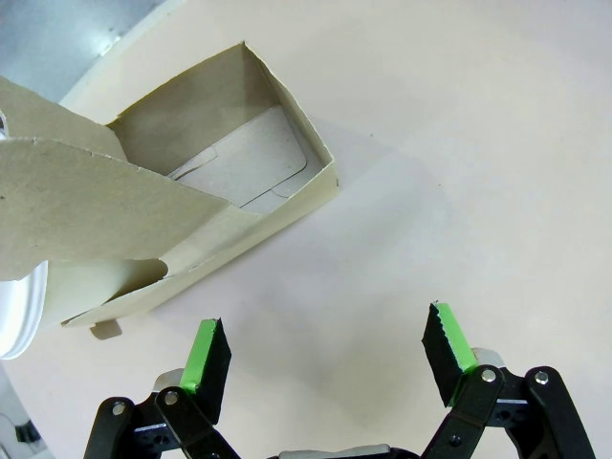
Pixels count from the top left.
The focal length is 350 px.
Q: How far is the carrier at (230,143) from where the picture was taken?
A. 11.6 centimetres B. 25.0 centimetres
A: B
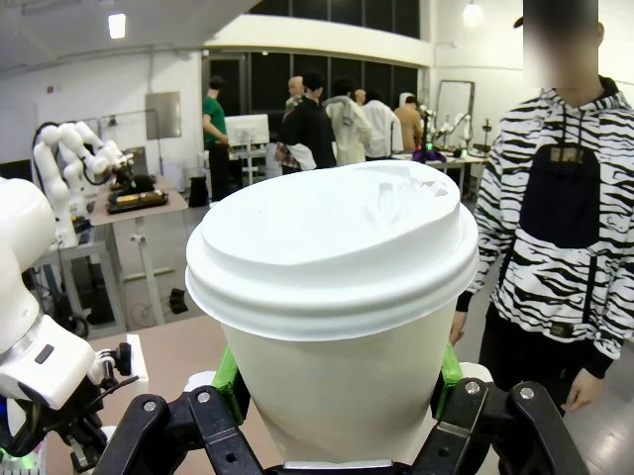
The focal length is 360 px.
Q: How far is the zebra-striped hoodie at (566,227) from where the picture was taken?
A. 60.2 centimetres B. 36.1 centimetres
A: A
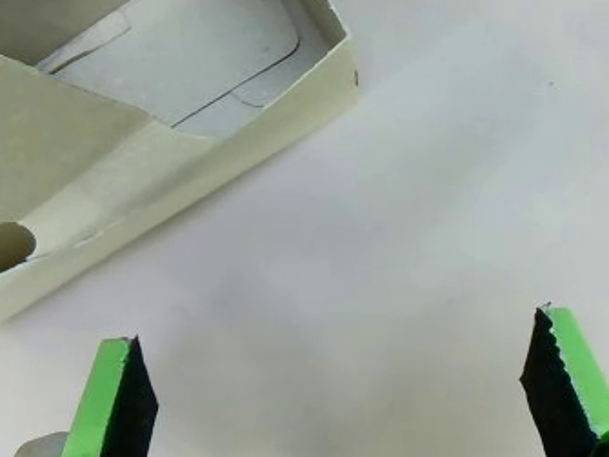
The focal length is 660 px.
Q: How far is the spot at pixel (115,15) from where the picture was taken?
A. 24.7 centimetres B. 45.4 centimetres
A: A
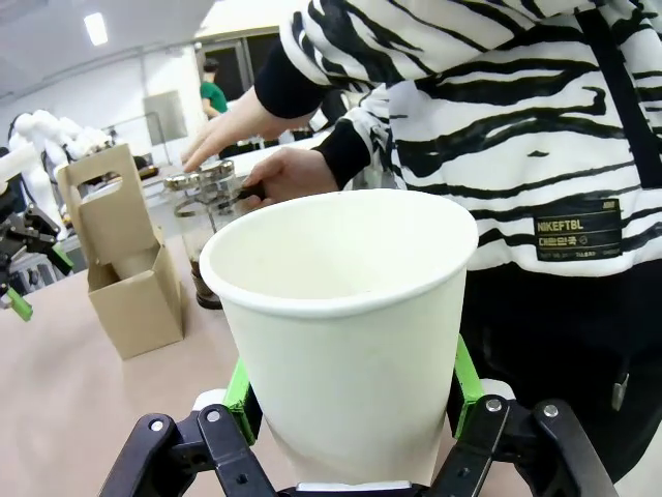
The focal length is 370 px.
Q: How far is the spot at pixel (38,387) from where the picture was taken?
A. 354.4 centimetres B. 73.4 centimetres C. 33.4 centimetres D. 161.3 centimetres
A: C
